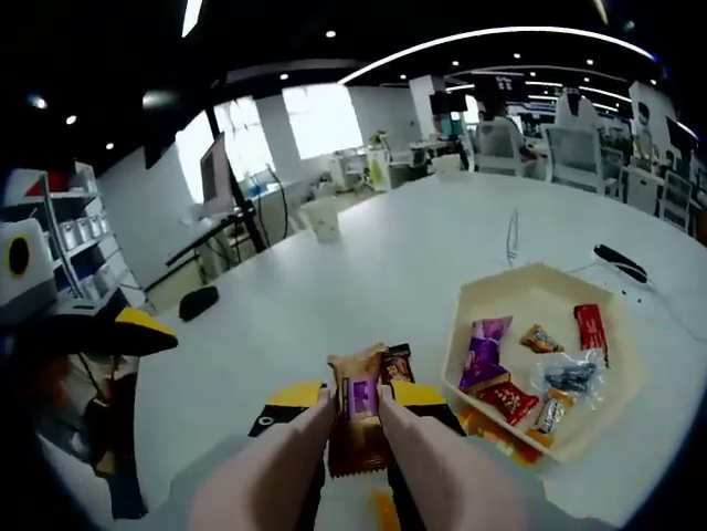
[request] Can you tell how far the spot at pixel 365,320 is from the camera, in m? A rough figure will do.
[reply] 0.27 metres.
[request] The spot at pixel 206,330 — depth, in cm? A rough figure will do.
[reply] 32 centimetres.
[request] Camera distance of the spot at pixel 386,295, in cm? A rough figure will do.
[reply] 30 centimetres.
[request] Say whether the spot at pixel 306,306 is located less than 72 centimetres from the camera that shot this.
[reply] Yep.
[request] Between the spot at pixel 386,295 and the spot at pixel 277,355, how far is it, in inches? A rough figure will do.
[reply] 6 inches.
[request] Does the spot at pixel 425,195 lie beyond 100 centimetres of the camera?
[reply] Nope.
